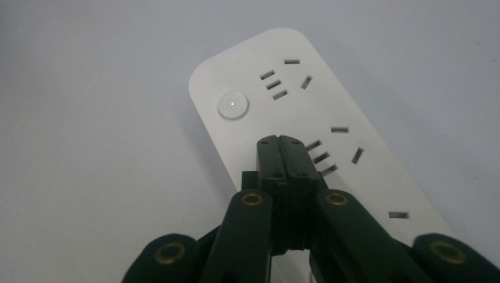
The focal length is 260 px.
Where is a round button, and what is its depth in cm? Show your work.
Position in the image: (232, 105)
Edges: (217, 105), (248, 105)
Span in pixels = 248 - 217 = 31 px
Real span ≈ 1.4 cm
Distance from the camera = focal length * real span / span in pixels = 260 * 1.4 / 31 = 11.7 cm
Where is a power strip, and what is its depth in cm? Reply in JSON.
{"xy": [307, 111], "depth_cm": 11.6}
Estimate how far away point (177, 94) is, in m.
0.16
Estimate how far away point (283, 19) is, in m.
0.17
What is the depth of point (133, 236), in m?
0.14
